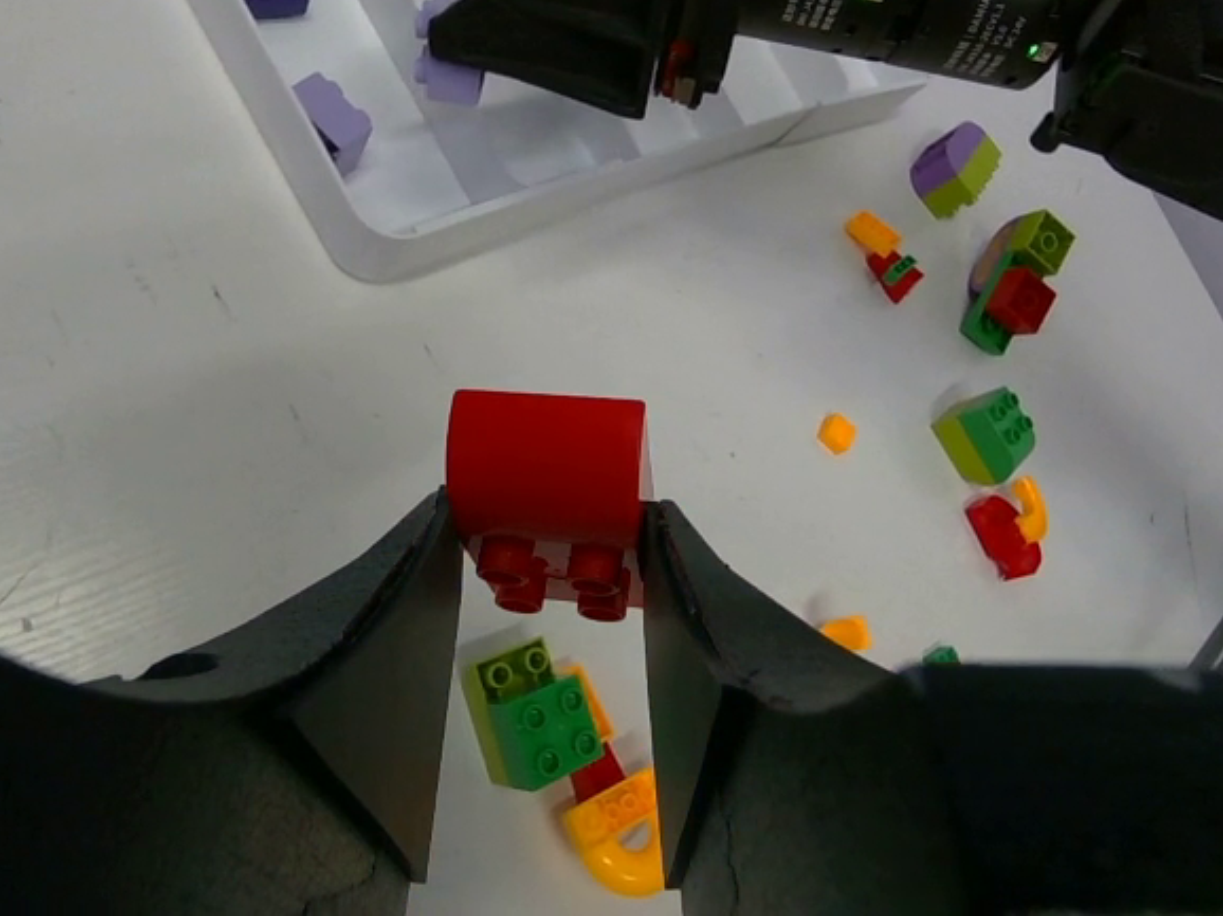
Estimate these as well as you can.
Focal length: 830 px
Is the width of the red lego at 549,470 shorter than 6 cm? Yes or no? Yes.
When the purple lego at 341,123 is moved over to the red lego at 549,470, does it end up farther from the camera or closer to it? Closer.
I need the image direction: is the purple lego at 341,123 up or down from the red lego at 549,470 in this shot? Up.
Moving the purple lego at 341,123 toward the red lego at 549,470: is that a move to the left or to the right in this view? Right.
